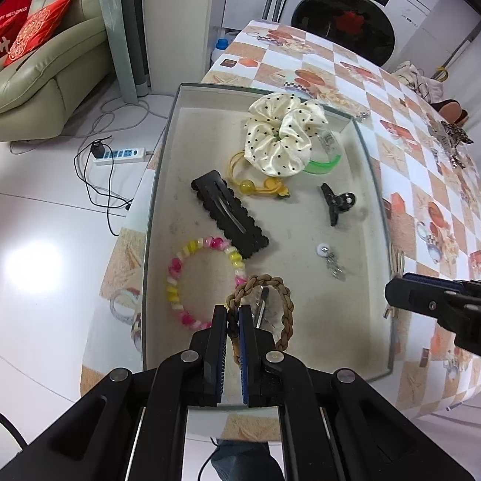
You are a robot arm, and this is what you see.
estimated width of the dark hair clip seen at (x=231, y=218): 0.027m
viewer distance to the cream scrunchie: 0.180m
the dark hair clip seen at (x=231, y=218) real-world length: 0.079m
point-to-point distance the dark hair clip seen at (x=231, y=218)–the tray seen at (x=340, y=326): 0.141m
